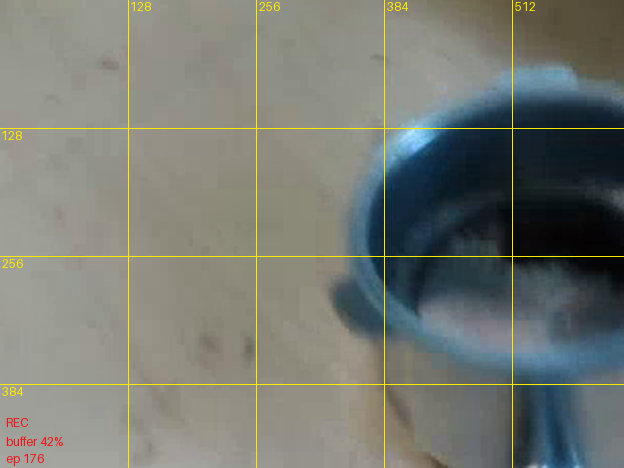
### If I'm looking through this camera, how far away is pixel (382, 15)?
27.7 centimeters.

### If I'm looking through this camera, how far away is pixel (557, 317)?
20.5 centimeters.

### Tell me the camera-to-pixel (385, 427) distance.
21.1 centimeters.

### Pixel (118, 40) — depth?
27.7 centimeters.

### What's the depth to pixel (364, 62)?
26.8 centimeters.

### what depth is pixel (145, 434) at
21.4 centimeters.

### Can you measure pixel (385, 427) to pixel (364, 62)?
8.9 centimeters.

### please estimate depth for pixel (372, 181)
19.7 centimeters.

